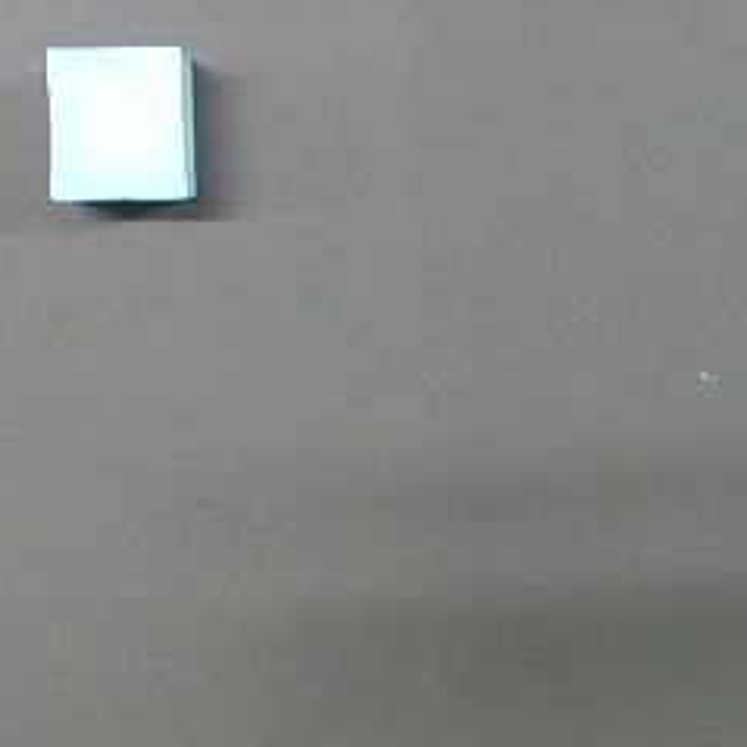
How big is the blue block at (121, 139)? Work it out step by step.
Physical size ≈ 6.3 cm
Endpoints: (121, 48), (121, 201)
Size in pixels = 201 - 48 = 153 px
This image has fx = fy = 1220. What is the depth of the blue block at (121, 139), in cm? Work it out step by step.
Depth = focal length · physical size / size in pixels = 1220 · 6.3 / 153 = 50.2 cm
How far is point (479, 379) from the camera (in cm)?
57.8
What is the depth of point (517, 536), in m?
0.59
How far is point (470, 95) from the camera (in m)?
0.56
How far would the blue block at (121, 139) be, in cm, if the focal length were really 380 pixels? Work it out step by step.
Depth = focal length · physical size / size in pixels = 380 · 6.3 / 153 = 15.6 cm
